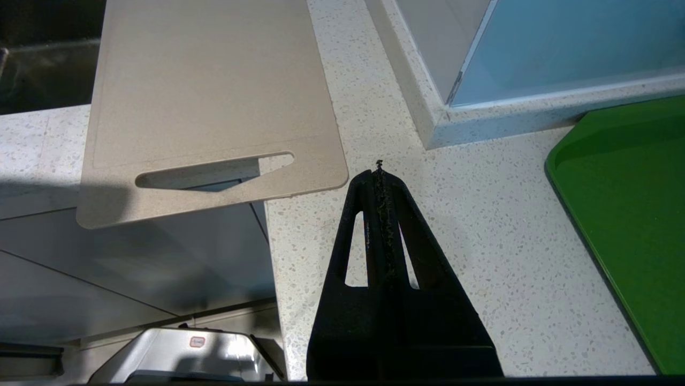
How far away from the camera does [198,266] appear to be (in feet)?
2.185

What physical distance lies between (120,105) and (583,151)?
19.32 inches

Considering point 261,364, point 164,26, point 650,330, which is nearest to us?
point 650,330

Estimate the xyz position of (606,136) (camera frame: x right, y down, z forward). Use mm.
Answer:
(286, -63, 374)

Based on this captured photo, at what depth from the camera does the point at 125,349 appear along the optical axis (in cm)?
89.7

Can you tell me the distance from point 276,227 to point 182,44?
0.236 metres

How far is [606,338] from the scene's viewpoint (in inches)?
11.56

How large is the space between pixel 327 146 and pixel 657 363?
0.340 m

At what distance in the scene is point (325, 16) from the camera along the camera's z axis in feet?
1.486

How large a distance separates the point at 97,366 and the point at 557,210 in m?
1.401

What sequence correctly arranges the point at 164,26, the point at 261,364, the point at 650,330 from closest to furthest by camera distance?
the point at 650,330, the point at 164,26, the point at 261,364

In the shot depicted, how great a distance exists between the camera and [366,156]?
36.1 cm

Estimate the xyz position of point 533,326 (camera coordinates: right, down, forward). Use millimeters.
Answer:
(163, 112, 295)

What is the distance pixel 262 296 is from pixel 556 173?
871 mm

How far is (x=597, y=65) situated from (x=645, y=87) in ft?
0.282

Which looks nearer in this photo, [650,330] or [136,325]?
[650,330]

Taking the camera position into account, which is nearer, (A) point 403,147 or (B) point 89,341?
(A) point 403,147

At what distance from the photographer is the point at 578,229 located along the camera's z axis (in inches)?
13.31

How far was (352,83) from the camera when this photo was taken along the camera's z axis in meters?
0.403

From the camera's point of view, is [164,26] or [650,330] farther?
[164,26]

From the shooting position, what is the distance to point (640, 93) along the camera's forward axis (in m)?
0.380

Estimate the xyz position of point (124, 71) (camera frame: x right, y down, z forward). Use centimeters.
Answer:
(-23.3, -13.2, 36.6)

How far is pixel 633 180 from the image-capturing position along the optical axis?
0.366m
